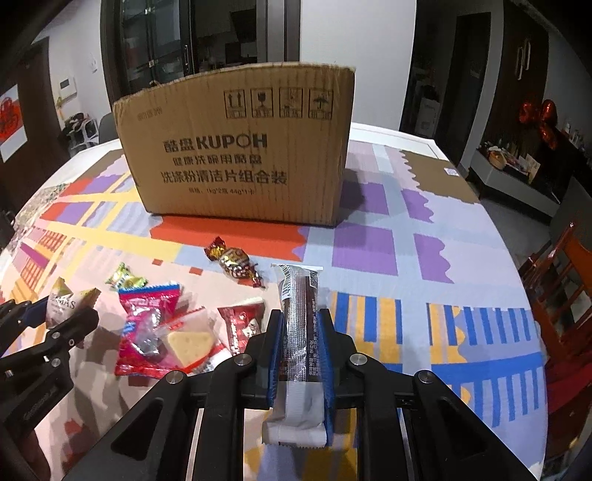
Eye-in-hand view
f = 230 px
**Seen from the camera, which is farther off, the box seen at (236, 147) or the red sachet seen at (241, 326)? Tell me briefly.**
The box is more distant.

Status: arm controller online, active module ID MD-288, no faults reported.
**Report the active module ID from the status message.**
MD-288

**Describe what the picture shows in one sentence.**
Black robot grippers reach over a table with a colourful patterned cloth, where wrapped sweets and snacks lie in front of a cardboard box.

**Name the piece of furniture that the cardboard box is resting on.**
a table

**Depth-wise, the long dark snack bar seen at (299, 326) or the twist candy seen at (232, 261): which comes first? Tell me briefly.**
It's the long dark snack bar.

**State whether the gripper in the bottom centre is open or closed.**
partly open, around a long wrapped bar

**how far is it the long dark snack bar seen at (299, 326) to the spot at (317, 216)
Give it in cm. Tell me briefly.**
approx 13.4 centimeters

**Please tell me the depth of the spot at (296, 364) as seen from the camera. Give it in cm. Tell me briefly.**
It's 9.6 centimeters away.

